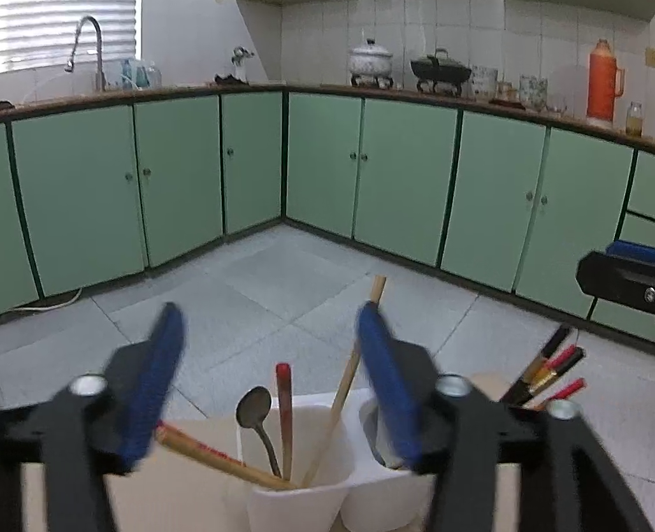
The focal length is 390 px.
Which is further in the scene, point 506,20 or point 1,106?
point 506,20

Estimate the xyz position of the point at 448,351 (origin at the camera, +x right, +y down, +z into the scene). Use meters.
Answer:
(0.427, 0.303, 1.309)

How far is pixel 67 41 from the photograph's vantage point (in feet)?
4.38

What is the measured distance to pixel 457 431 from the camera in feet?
0.25

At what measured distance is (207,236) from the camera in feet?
5.91

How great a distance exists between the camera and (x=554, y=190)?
1.29 meters

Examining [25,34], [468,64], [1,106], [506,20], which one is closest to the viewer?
[1,106]

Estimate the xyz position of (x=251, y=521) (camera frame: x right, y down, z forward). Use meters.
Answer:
(-0.047, 0.193, 0.244)

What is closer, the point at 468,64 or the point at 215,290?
the point at 215,290

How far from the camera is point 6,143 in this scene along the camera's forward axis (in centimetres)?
92.4

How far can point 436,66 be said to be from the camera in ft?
5.04

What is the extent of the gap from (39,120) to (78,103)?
16.1 cm

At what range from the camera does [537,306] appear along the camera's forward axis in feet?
4.91

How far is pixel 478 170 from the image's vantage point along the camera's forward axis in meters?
1.46

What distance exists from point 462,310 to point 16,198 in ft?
5.70

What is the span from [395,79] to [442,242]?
104.6 centimetres

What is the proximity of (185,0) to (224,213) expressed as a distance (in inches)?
50.47

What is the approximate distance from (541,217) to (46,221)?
6.091 ft

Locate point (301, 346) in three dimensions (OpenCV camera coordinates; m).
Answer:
(-0.084, 0.272, 1.296)

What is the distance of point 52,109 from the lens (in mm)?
1013

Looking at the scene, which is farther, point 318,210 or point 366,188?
point 318,210

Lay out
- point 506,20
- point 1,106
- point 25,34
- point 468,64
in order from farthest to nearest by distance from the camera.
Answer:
point 468,64, point 506,20, point 25,34, point 1,106

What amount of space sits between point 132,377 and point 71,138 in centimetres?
140.1
